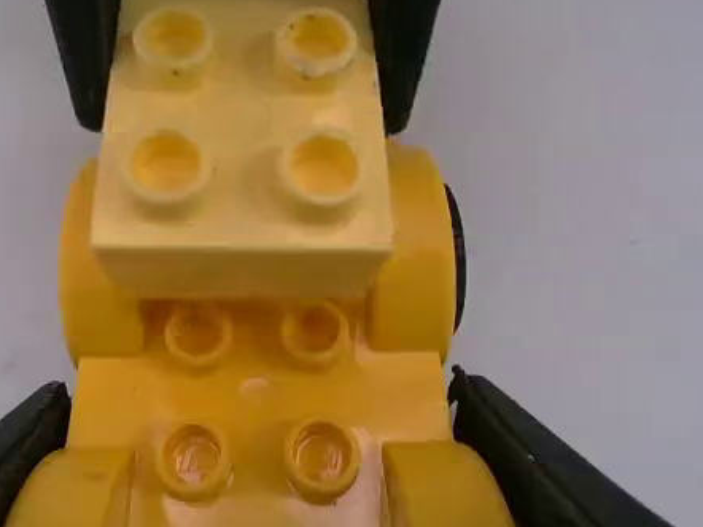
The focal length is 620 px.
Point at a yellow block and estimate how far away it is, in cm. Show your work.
Position in the image: (242, 187)
Edge pixels: (104, 137), (384, 143)
Size in the image = √((384 - 104)² + (143 - 137)²) = 280 px
True size ≈ 3.1 cm
Distance from the camera = focal length × true size / size in the image = 620 × 3.1 / 280 = 6.9 cm
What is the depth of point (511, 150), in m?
0.133
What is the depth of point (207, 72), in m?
0.073
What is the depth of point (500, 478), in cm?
6.4
